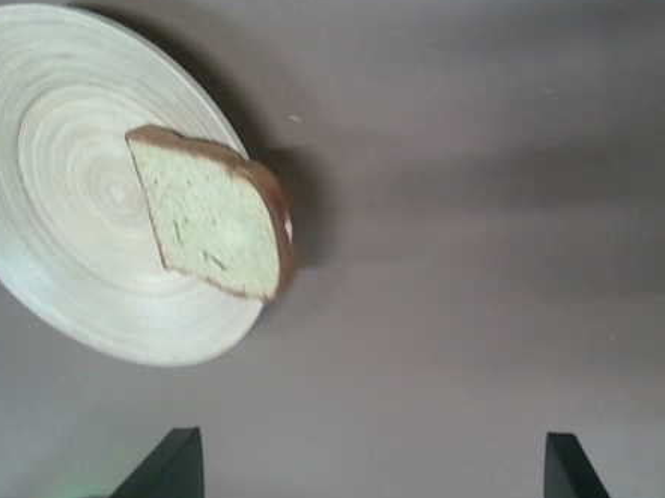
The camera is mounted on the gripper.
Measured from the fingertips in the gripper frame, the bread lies 13 cm to the left, 5 cm up and 24 cm forward.
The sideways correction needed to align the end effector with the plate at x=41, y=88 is 27 cm to the left.
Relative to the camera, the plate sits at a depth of 44 cm.
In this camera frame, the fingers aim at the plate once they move up.
